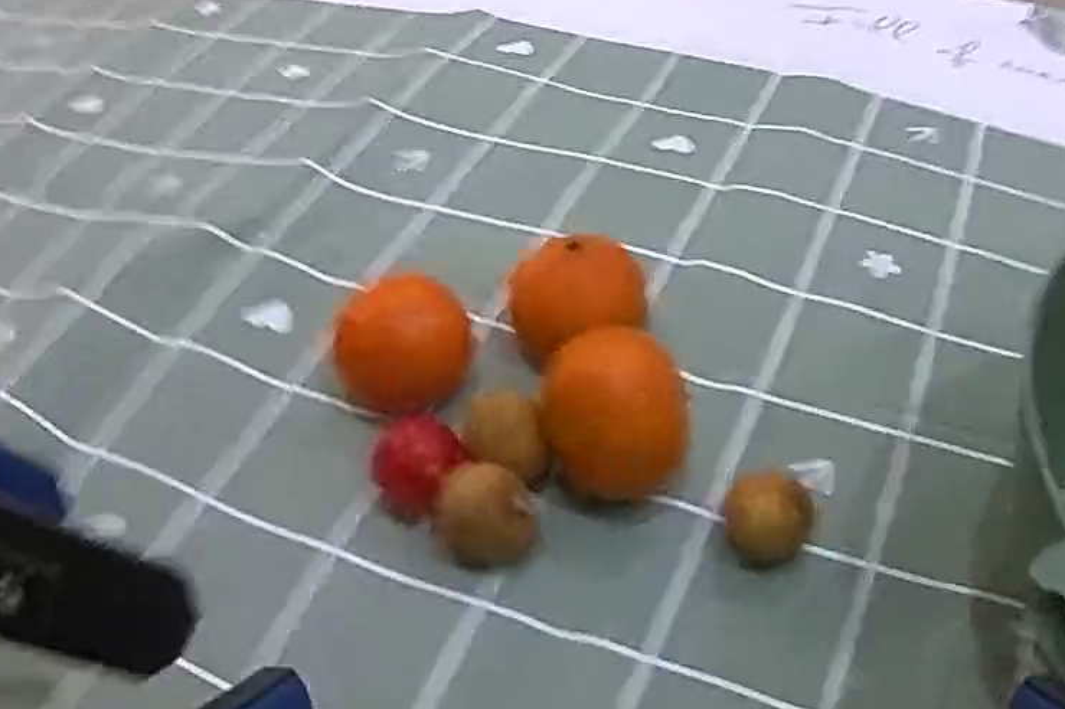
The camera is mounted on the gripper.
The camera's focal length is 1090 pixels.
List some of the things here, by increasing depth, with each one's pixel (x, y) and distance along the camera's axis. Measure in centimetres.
small brown fruit: [484, 516]; 28.1 cm
orange fruit: [613, 402]; 28.5 cm
small brown fruit: [768, 516]; 28.5 cm
small red fruit: [412, 456]; 29.2 cm
small brown fruit: [503, 428]; 29.7 cm
orange fruit: [402, 343]; 31.1 cm
orange fruit: [567, 287]; 32.6 cm

